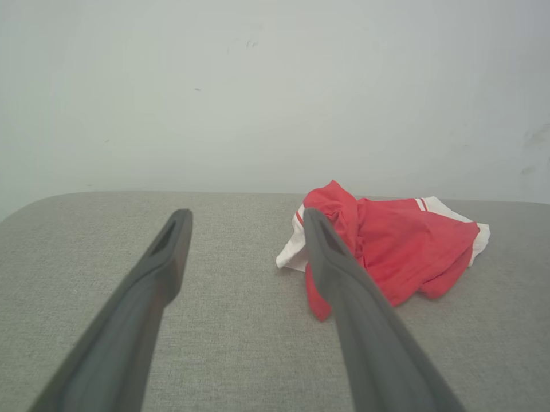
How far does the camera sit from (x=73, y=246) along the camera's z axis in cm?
32.8

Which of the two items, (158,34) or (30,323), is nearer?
(30,323)

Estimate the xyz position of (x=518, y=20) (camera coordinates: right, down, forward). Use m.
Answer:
(0.519, -0.396, 0.579)

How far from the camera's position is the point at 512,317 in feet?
0.955

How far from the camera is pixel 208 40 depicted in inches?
20.85

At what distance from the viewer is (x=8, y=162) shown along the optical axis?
1.929 ft

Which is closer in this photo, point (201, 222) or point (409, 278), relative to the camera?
point (409, 278)

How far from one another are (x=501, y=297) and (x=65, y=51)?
80.1cm

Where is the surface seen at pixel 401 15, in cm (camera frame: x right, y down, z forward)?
(25.5, -38.4, 55.2)

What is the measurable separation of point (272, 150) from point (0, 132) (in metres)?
0.611

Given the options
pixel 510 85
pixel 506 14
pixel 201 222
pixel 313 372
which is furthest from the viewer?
pixel 510 85

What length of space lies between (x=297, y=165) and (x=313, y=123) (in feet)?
0.338

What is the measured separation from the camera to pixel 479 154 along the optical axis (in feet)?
2.341

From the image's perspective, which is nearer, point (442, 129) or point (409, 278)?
point (409, 278)

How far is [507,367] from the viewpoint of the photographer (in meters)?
0.244

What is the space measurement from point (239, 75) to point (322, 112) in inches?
7.69

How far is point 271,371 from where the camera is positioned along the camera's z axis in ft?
0.732

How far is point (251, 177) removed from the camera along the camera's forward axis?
67.0cm

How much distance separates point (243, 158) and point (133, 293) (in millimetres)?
596

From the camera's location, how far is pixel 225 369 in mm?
219

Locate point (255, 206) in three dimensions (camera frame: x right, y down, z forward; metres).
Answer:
(-0.034, 0.001, 0.459)

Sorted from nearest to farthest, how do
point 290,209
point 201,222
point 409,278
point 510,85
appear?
point 409,278 < point 201,222 < point 290,209 < point 510,85

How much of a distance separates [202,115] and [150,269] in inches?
22.67
